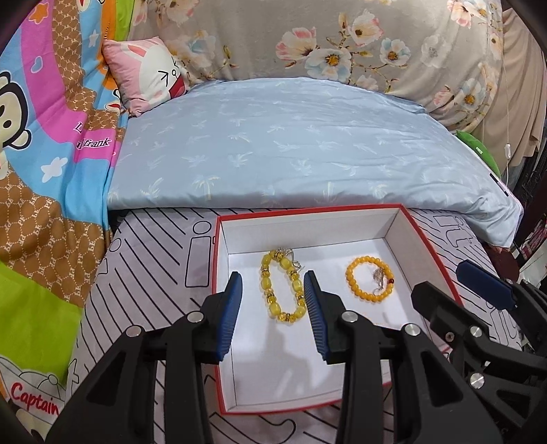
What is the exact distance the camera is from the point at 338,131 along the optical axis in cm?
46.8

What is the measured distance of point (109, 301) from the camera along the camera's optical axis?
7.61 inches

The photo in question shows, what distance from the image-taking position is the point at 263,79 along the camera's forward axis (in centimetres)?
82.0

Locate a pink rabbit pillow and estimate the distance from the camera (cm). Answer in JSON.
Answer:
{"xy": [146, 71], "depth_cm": 51.8}

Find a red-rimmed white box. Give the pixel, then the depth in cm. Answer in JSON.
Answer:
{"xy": [428, 245], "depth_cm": 19.7}

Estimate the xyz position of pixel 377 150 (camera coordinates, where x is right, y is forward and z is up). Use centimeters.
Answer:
(23.5, 42.1, 16.2)

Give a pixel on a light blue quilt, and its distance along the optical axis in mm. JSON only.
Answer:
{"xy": [289, 148], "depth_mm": 387}

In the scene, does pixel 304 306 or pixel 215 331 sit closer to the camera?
pixel 215 331

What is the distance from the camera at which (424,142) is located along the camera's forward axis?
0.53 m

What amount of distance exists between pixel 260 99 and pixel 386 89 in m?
0.71

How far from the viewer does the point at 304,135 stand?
17.14 inches

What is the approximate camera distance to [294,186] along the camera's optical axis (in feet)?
0.99

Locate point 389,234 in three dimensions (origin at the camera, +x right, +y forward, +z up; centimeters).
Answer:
(16.6, 27.4, -1.8)

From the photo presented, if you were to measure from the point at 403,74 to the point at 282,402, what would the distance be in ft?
4.14

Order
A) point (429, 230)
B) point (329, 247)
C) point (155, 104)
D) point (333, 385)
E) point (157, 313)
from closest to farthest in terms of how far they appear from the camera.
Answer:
point (333, 385), point (157, 313), point (329, 247), point (429, 230), point (155, 104)

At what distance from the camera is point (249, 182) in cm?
30.7

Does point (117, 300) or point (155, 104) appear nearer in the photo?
point (117, 300)

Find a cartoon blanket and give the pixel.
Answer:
[39, 134]

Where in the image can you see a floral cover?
(341, 41)

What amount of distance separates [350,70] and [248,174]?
0.91 metres

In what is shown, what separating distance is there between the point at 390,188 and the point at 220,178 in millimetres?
273

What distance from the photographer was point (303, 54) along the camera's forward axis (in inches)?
29.07

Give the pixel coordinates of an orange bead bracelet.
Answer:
(353, 283)
